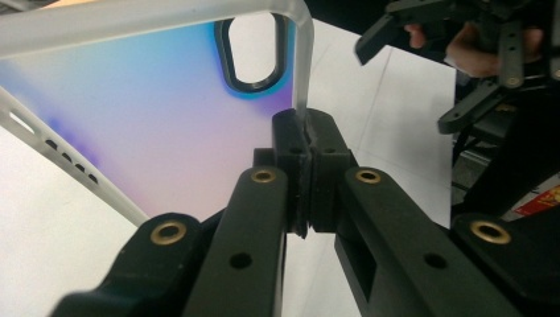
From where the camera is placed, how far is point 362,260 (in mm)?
77

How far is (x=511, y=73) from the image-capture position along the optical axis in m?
0.183

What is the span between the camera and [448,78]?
0.453 meters

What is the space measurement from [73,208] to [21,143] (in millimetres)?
91

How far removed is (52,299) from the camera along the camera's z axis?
0.194 m

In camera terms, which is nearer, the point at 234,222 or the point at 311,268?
the point at 234,222

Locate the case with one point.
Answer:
(151, 124)

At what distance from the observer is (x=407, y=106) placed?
1.279ft

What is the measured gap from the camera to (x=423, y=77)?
0.441 meters

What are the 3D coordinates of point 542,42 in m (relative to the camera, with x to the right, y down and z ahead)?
(0.174, -0.077, 0.190)

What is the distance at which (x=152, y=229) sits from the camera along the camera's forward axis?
6.4cm

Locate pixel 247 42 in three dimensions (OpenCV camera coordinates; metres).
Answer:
(-0.047, -0.167, 0.412)

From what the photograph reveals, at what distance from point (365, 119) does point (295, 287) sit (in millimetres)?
222

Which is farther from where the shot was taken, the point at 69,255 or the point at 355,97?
the point at 355,97

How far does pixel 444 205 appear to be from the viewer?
0.980 feet

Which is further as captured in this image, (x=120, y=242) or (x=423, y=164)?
(x=423, y=164)

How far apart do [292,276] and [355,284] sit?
16.5cm
